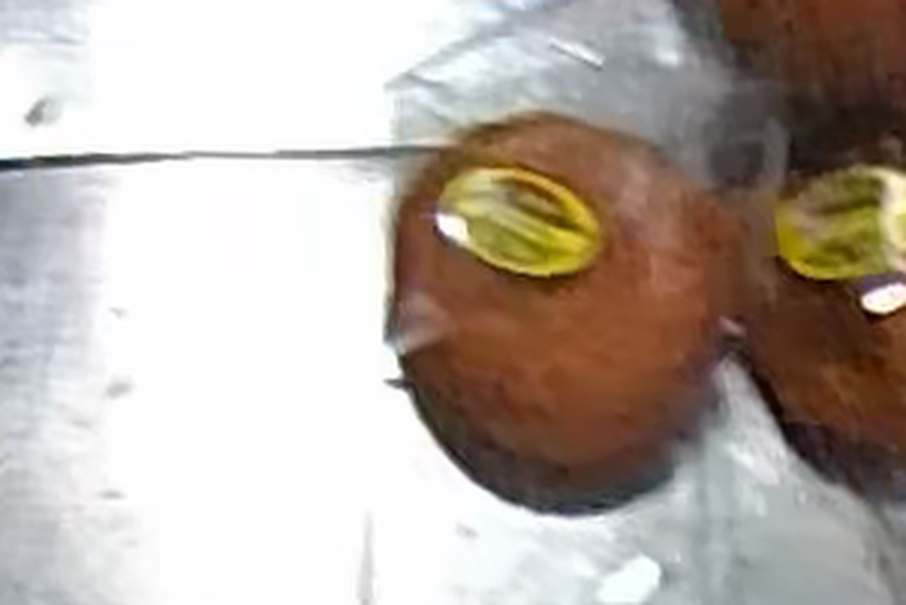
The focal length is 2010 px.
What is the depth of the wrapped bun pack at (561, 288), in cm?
55.7
